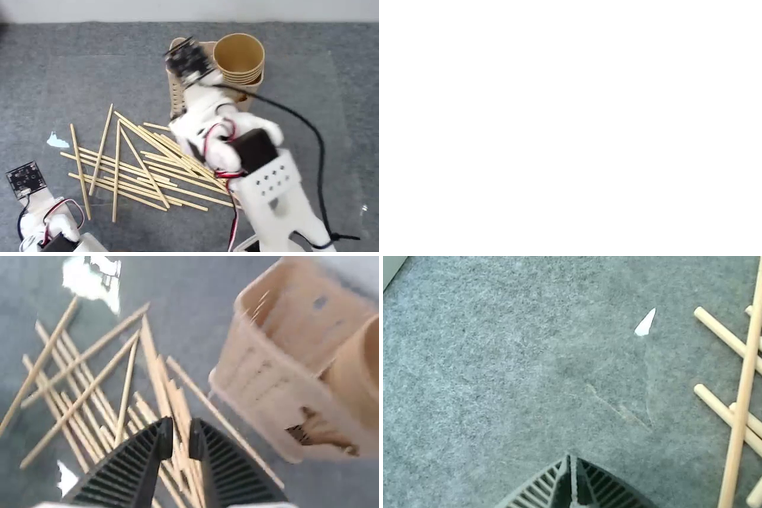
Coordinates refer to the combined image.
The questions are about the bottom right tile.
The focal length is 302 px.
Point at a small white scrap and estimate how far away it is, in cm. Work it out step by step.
Position in the image: (645, 322)
Edge pixels: (639, 335), (653, 308)
Span in the image = √((653 − 639)² + (335 − 308)²) = 30 px
Actual span ≈ 1.6 cm
Depth = focal length × actual span ÷ span in the image = 302 × 1.6 ÷ 30 = 16.1 cm
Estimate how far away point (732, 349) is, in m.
0.147
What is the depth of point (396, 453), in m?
0.162
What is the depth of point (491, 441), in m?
0.157
